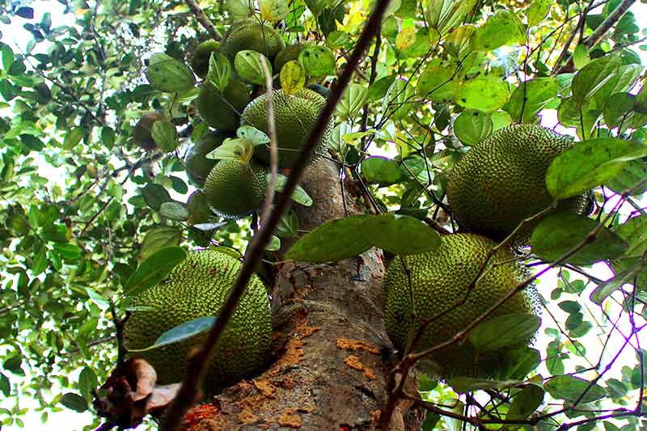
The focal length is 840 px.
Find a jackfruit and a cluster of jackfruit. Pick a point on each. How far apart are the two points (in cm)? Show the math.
Jackfruit: at (445, 295), depth: about 123.7 cm
Cluster of jackfruit: at (461, 257), depth: about 127.0 cm
Offset across the image: about 6.2 cm
Depth offset = 127.0 - 123.7 = 3.3 cm
Distance = sqrt(offset across the image^2 + depth offset^2) = sqrt(6.2^2 + 3.3^2) = 7.0 cm
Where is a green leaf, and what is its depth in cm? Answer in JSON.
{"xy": [572, 237], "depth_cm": 116.4}
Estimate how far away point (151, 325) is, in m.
1.233
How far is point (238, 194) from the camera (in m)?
1.656
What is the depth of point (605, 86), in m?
1.354
